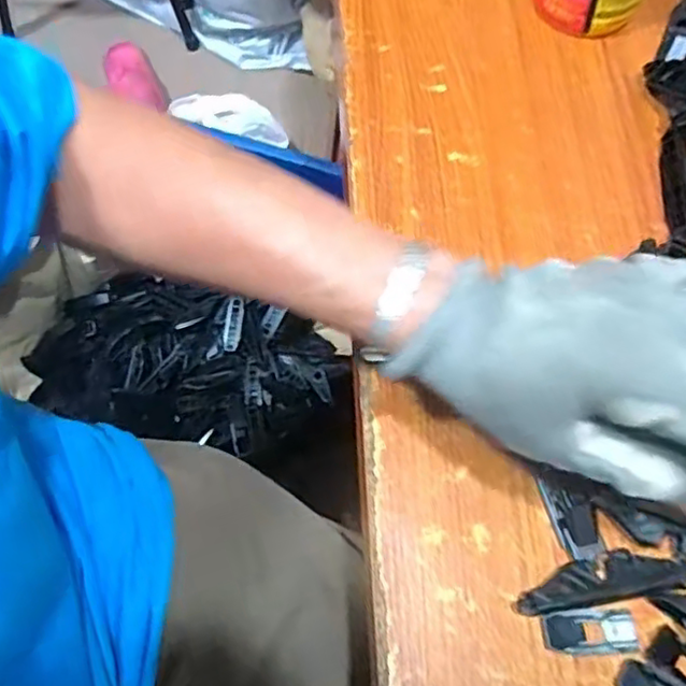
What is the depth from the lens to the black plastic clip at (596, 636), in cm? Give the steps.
Edge pixels: (542, 635), (637, 631)
True span across the line of sight ≈ 4.4 cm
Apparent span = √((637 - 542)² + (635 - 631)²) = 95 px
Focal length ≈ 690 px
Depth = focal length × true span / apparent span = 690 × 4.4 / 95 = 32.0 cm
